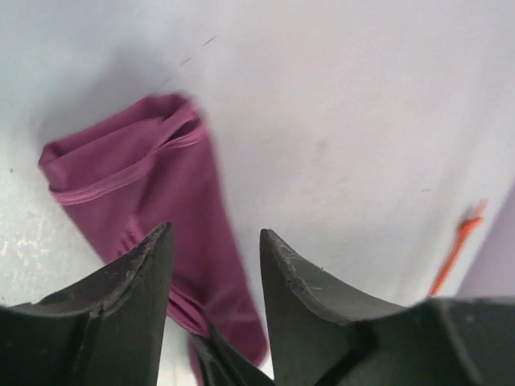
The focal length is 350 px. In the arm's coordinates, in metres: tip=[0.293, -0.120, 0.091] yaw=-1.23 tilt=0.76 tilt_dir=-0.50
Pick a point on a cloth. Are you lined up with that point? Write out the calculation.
Cloth: pixel (130, 170)
Spot straight below the gripper: (152, 189)
Offset right in the image ≈ -0.013 m
Offset up in the image ≈ 0.016 m
Image right, in the arm's axes = (cos(yaw), sin(yaw)) = (cos(-1.23), sin(-1.23)) = (0.334, -0.942)
Image up, in the arm's axes = (-sin(yaw), cos(yaw)) = (0.942, 0.334)
Move = offset right × image right + offset up × image up = -0.013 × (0.334, -0.942) + 0.016 × (0.942, 0.334) = (0.011, 0.018) m
Goal = tip + move = (0.293, -0.120) + (0.011, 0.018) = (0.304, -0.102) m
Length of the move = √(0.011² + 0.018²) = 0.021 m
Lined up (within 0.02 m)? 0.021 ≥ 0.02, so no
